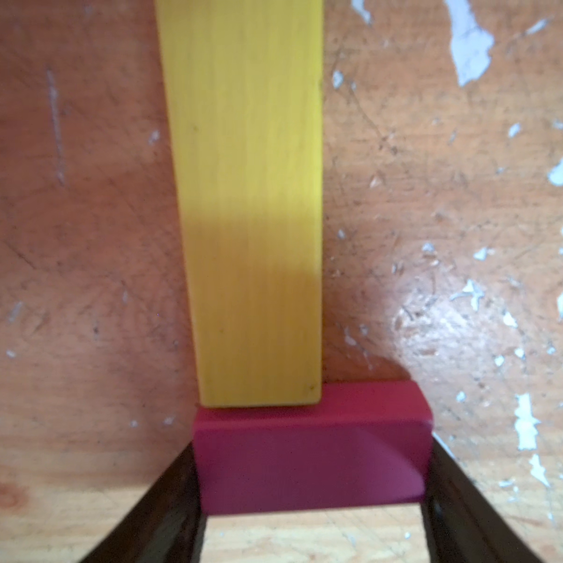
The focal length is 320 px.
To aim the arm at the yellow bar at (250, 194), jog it 1.2 centimeters to the left and 7.3 centimeters up.
The Euclidean distance from the gripper fingertips to the magenta block at (308, 452) is 1.9 centimeters.
